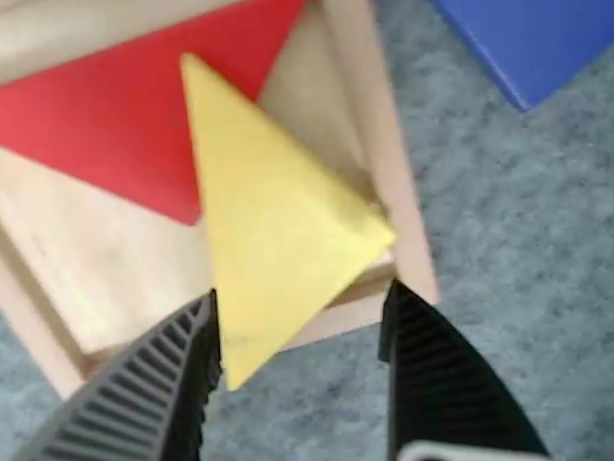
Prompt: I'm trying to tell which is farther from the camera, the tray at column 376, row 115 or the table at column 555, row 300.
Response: table

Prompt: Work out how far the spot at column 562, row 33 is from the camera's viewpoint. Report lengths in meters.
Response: 0.126

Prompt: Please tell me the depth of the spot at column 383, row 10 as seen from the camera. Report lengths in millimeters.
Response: 131

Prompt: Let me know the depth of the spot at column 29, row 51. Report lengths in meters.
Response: 0.132

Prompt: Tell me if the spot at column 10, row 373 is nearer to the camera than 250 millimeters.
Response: yes

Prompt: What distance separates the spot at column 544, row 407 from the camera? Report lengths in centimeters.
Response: 19.4

